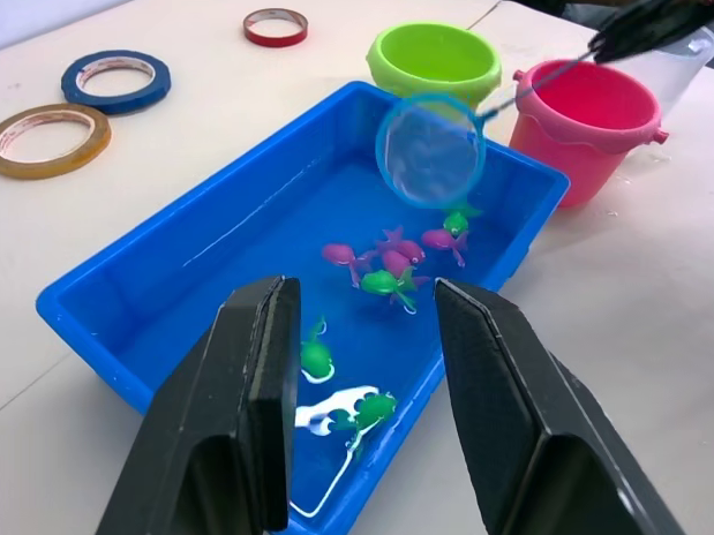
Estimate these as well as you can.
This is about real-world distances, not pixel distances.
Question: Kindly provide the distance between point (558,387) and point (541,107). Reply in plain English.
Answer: From point (558,387) to point (541,107) it is 0.366 meters.

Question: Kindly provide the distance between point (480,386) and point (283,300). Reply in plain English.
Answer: From point (480,386) to point (283,300) it is 0.035 meters.

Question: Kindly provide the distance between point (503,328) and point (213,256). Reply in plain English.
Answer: From point (503,328) to point (213,256) it is 0.284 meters.

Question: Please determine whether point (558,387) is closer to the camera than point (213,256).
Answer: yes

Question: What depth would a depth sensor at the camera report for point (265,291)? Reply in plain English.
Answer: The image puts point (265,291) at a depth of 0.080 meters.

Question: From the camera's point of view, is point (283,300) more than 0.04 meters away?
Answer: yes

